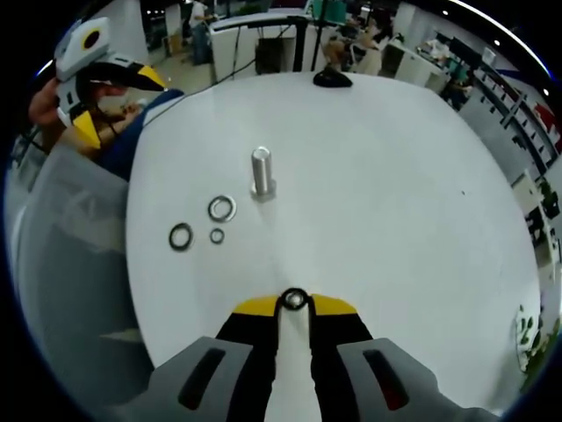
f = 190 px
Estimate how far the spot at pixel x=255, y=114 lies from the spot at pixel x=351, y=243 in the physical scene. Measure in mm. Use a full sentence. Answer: The distance separating the spot at pixel x=351, y=243 and the spot at pixel x=255, y=114 is roughly 270 millimetres.
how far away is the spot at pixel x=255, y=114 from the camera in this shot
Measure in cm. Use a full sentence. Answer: Along the camera's viewing axis, the spot at pixel x=255, y=114 is 30.1 centimetres out.
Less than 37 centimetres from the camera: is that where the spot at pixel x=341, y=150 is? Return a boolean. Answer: true
